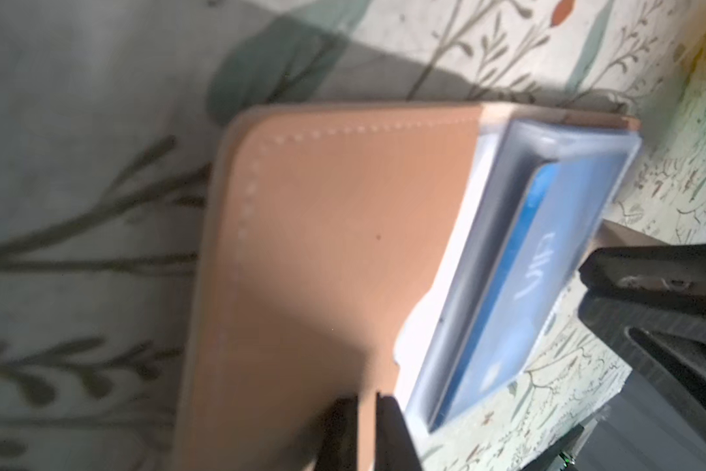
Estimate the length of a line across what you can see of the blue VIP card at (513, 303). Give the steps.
True span ≈ 8.2 cm
Opposite edges: (462, 410), (585, 155)
Span in pixels = √((585 - 462)² + (410 - 155)²) = 283 px
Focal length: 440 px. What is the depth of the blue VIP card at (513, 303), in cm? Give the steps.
Distance from the camera = focal length · true span / span in pixels = 440 · 8.2 / 283 = 12.7 cm
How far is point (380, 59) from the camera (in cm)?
7.3
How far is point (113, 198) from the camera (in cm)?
5.4
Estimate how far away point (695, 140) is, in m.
0.257
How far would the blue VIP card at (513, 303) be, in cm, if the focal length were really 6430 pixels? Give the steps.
Distance from the camera = focal length · true span / span in pixels = 6430 · 8.2 / 283 = 186.3 cm
